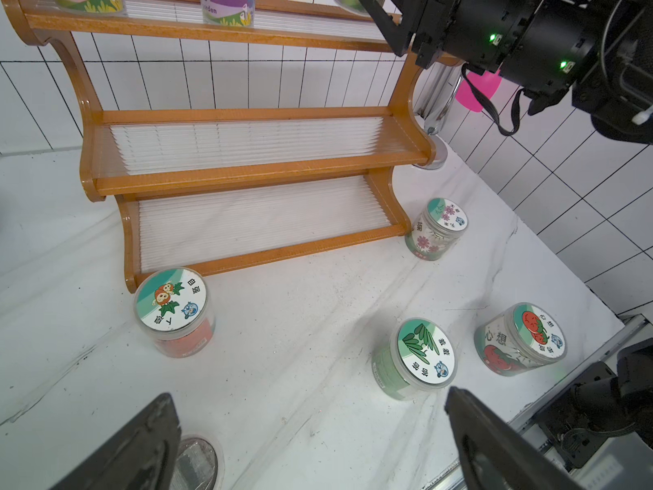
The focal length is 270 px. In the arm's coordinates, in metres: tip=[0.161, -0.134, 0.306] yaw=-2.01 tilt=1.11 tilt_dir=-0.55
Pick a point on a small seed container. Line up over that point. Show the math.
Small seed container: at (520, 342)
Going straight down, the gripper lands at: (255, 444)
Gap right in the image ≈ 0.348 m
Gap up in the image ≈ 0.108 m
Image right, in the arm's axes = (cos(yaw), sin(yaw)) = (cos(-2.01), sin(-2.01)) = (-0.425, -0.905)
Image up, in the arm's axes = (-sin(yaw), cos(yaw)) = (0.905, -0.425)
Move = gap right × image right + gap up × image up = 0.348 × (-0.425, -0.905) + 0.108 × (0.905, -0.425) = (-0.050, -0.361) m
Goal = tip + move = (0.161, -0.134) + (-0.050, -0.361) = (0.111, -0.495) m
Distance to move = √((-0.050)² + (-0.361)²) = 0.364 m
Lined up before the move (within 0.02 m)? 0.364 ≥ 0.02, so no
